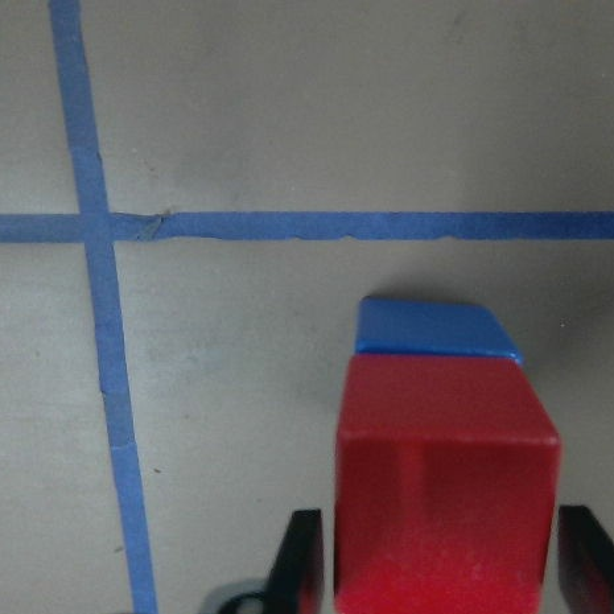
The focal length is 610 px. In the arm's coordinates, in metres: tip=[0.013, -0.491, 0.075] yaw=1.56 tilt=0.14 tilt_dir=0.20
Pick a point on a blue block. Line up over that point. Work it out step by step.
Blue block: at (395, 326)
Spot straight below the gripper: (440, 542)
Offset right in the image: about -0.010 m
Offset up in the image: about 0.048 m
Image right, in the arm's axes = (cos(yaw), sin(yaw)) = (cos(1.56), sin(1.56)) = (0.011, 1.000)
Image up, in the arm's axes = (-sin(yaw), cos(yaw)) = (-1.000, 0.011)
Move = offset right * image right + offset up * image up = -0.010 * (0.011, 1.000) + 0.048 * (-1.000, 0.011) = (-0.048, -0.009) m
Goal = tip + move = (0.013, -0.491) + (-0.048, -0.009) = (-0.035, -0.500) m
Length of the move = sqrt((-0.048)^2 + (-0.009)^2) = 0.049 m
Already lined up (within 0.02 m)? 0.049 >= 0.02, so no
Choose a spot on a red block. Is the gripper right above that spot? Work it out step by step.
Red block: at (450, 443)
Spot straight below the gripper: (440, 542)
Offset right in the image: about 0.000 m
Offset up in the image: about 0.039 m
Image right, in the arm's axes = (cos(yaw), sin(yaw)) = (cos(1.56), sin(1.56)) = (0.011, 1.000)
Image up, in the arm's axes = (-sin(yaw), cos(yaw)) = (-1.000, 0.011)
Move = offset right * image right + offset up * image up = 0.000 * (0.011, 1.000) + 0.039 * (-1.000, 0.011) = (-0.039, 0.000) m
Goal = tip + move = (0.013, -0.491) + (-0.039, 0.000) = (-0.026, -0.491) m
Length of the move = sqrt((-0.039)^2 + 0.000^2) = 0.039 m
Lined up (within 0.02 m)? 0.039 >= 0.02, so no
